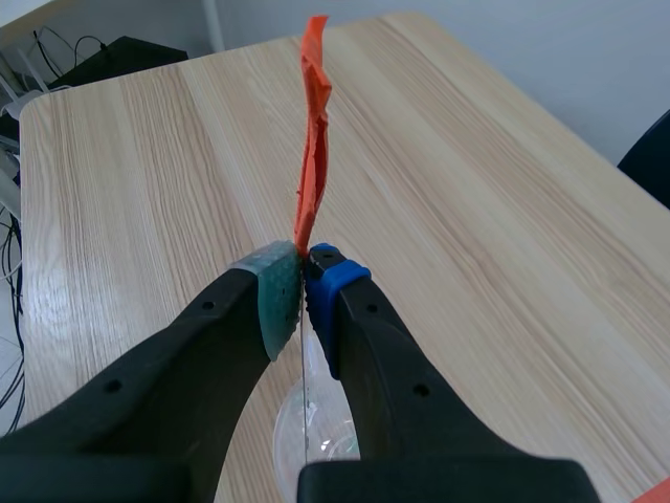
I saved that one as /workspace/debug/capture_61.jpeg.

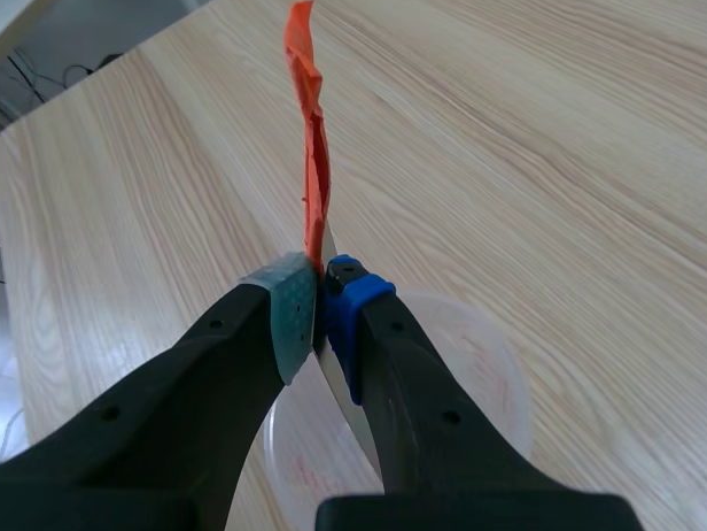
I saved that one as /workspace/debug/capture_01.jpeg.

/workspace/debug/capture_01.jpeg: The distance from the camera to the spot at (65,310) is 350 mm.
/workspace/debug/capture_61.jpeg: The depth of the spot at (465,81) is 557 mm.
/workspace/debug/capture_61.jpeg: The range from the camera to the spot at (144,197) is 431 mm.
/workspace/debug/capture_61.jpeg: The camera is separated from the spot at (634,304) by 360 mm.
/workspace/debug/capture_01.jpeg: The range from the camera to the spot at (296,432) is 250 mm.
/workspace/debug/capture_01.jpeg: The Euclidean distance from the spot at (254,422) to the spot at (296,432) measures 164 mm.
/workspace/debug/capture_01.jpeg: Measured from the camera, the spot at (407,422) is 66 mm away.
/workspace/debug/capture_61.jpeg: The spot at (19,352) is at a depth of 1113 mm.
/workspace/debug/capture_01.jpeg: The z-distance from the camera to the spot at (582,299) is 240 mm.
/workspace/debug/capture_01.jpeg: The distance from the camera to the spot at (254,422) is 97 mm.
